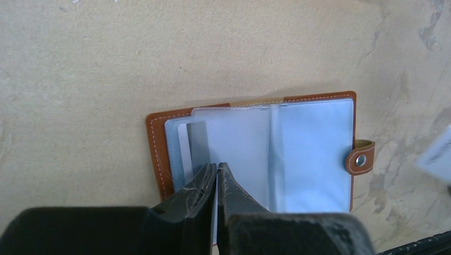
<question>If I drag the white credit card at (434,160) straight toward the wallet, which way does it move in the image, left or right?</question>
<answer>Left.</answer>
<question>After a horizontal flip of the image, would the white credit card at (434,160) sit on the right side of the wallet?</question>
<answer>No.</answer>
